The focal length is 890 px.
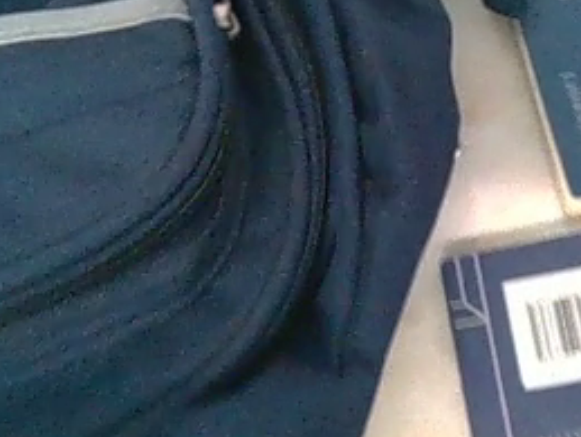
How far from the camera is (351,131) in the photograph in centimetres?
22.3

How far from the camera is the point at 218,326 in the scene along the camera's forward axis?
20.8 centimetres

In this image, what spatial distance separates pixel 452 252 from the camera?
0.260 metres

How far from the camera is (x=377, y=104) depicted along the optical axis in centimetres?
22.7

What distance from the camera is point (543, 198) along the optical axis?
0.844 feet

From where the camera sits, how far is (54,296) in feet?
0.636

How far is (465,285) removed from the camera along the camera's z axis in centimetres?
24.9

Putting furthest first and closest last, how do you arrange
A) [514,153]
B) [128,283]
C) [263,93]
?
1. [514,153]
2. [263,93]
3. [128,283]

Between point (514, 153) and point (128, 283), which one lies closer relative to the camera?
point (128, 283)

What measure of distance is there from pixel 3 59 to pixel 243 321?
0.080 m

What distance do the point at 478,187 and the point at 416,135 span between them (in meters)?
0.043

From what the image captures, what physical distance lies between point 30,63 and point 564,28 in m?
0.150

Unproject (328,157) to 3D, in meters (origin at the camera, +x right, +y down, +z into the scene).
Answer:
(0.010, -0.015, 0.222)

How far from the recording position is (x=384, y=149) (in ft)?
0.739

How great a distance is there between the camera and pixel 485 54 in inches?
10.76

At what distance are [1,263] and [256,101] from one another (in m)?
0.070

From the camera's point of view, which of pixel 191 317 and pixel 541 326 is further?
pixel 541 326

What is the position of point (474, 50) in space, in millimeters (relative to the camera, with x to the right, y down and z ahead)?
(58, -54, 275)

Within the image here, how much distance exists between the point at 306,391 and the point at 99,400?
4.8cm

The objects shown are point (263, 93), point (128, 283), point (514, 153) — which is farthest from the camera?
point (514, 153)

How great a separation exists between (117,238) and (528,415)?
0.119 meters

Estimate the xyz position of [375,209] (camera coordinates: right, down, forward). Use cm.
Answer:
(2.2, -0.2, 22.3)
